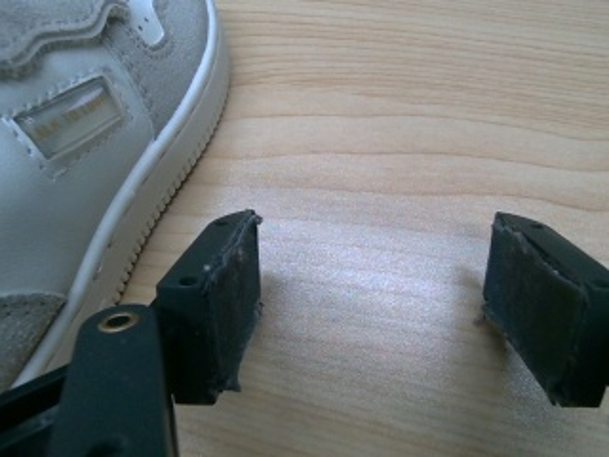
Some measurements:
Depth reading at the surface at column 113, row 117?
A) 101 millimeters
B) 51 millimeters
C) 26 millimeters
A) 101 millimeters
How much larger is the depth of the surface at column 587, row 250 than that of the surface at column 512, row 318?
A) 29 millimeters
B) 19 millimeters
A) 29 millimeters
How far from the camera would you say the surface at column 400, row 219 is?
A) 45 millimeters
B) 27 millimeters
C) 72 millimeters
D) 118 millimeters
D) 118 millimeters
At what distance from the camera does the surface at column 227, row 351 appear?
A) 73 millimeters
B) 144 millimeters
A) 73 millimeters
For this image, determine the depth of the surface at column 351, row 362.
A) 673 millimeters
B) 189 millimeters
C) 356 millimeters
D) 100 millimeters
D) 100 millimeters
